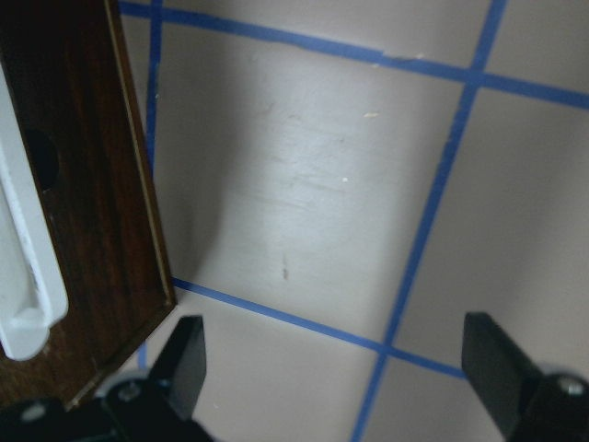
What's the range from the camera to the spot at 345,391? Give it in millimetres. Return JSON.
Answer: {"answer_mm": 412}
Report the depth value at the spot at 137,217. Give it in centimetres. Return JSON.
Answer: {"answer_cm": 36}
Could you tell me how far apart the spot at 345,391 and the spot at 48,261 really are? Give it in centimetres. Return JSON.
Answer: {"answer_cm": 29}
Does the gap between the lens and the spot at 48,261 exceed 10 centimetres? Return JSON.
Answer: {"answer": true}
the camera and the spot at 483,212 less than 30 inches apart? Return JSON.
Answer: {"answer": true}
